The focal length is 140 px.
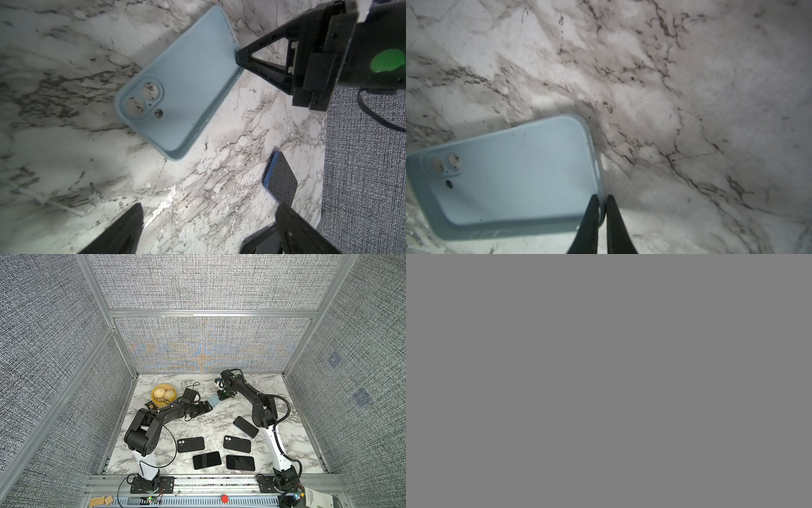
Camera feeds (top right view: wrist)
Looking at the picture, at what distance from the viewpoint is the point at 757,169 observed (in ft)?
0.265

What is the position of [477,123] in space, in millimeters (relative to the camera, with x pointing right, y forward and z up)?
(-94, 107, -1)

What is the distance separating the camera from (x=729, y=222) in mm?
87

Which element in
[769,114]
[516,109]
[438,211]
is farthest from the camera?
[438,211]

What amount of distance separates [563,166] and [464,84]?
0.092 metres

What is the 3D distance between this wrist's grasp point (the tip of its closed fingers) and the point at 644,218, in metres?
0.031

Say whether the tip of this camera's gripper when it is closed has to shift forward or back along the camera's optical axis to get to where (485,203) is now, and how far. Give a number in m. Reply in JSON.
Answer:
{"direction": "forward", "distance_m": 0.022}

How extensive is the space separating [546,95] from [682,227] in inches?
4.77

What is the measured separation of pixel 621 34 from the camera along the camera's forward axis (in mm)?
82

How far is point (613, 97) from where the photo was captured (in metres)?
0.088

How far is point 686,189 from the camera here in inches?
3.50

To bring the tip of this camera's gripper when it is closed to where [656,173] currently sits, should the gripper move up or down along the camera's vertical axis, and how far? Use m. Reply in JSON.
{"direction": "up", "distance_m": 0.020}

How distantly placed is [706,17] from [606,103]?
68 millimetres

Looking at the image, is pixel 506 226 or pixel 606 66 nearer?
pixel 606 66

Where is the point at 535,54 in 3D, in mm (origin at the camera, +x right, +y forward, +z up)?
(-44, 92, 41)

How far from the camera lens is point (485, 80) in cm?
10.0

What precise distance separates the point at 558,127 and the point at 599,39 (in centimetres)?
5.8

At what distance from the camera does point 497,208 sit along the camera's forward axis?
0.115 meters

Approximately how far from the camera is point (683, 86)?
8.1 centimetres

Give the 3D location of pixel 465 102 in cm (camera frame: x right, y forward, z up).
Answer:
(-10.2, 10.6, 1.4)

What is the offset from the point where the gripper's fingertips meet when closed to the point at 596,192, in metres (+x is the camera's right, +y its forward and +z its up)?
(-0.004, 0.003, 0.005)

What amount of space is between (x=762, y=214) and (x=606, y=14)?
143 millimetres

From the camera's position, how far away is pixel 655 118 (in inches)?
3.37

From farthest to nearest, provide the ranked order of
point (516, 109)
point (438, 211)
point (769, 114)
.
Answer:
point (438, 211) > point (516, 109) > point (769, 114)

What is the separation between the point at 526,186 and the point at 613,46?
110 mm

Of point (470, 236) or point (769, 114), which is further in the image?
point (470, 236)

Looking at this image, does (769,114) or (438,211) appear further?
(438,211)
